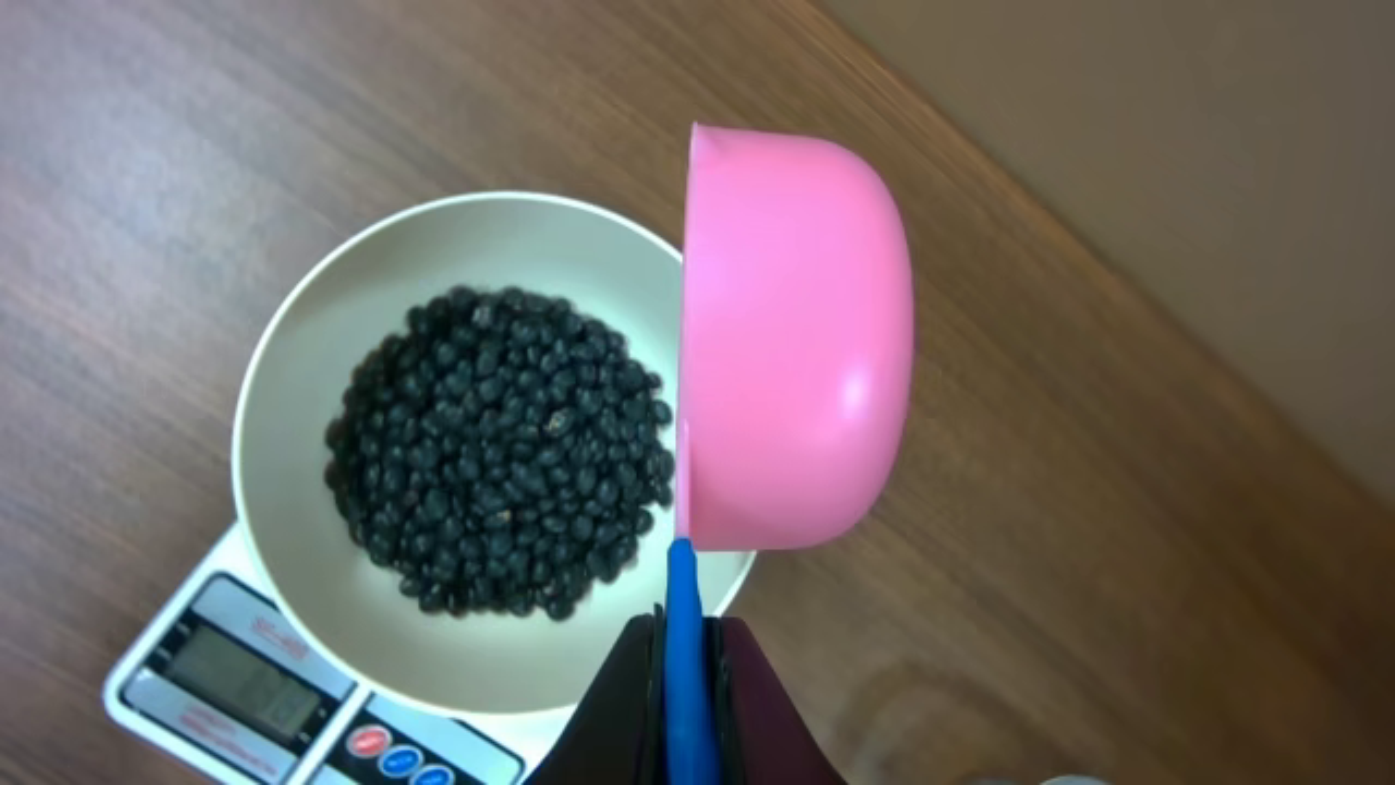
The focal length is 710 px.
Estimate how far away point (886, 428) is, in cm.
11.1
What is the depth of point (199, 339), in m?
0.293
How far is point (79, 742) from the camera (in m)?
0.260
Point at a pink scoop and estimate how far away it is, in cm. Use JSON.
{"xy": [796, 352], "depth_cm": 10.7}
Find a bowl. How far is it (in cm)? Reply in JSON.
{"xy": [487, 663], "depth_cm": 24.1}
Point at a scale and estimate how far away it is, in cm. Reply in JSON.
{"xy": [225, 690], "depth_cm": 26.0}
